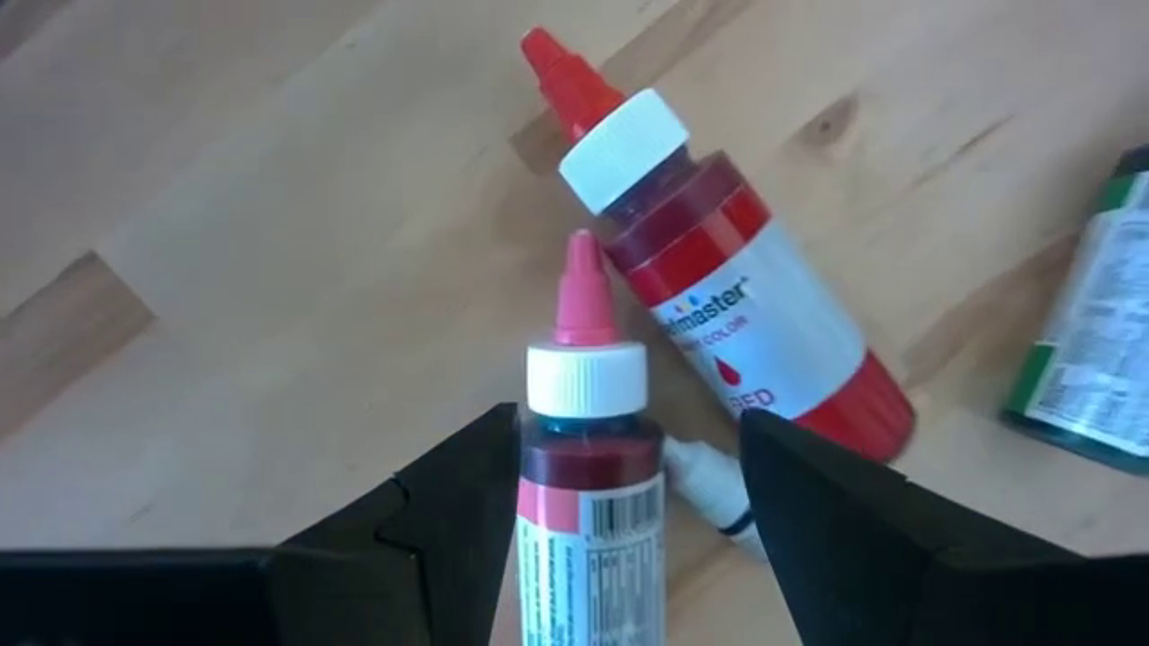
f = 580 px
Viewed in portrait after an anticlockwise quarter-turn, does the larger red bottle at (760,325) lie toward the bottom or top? top
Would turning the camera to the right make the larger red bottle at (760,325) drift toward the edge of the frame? no
